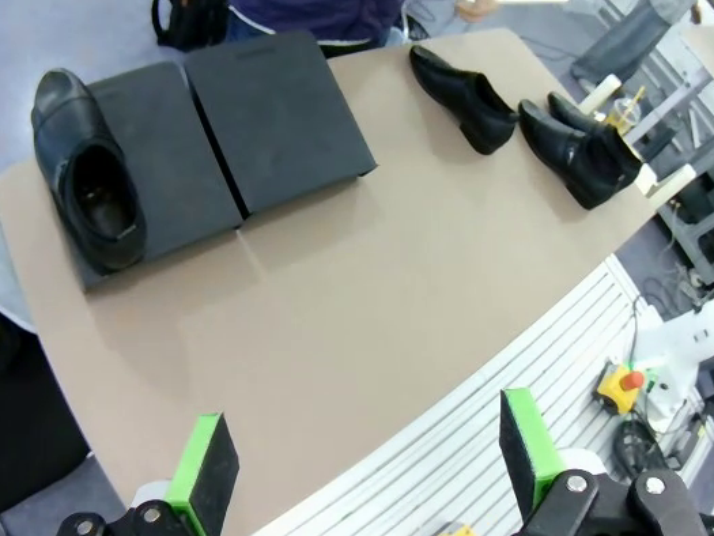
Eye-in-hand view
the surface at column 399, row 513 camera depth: 714 millimetres
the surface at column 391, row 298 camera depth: 706 millimetres
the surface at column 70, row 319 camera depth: 545 millimetres
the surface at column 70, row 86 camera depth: 500 millimetres
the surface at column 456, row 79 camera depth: 853 millimetres
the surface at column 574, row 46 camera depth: 3150 millimetres
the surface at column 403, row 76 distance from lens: 911 millimetres
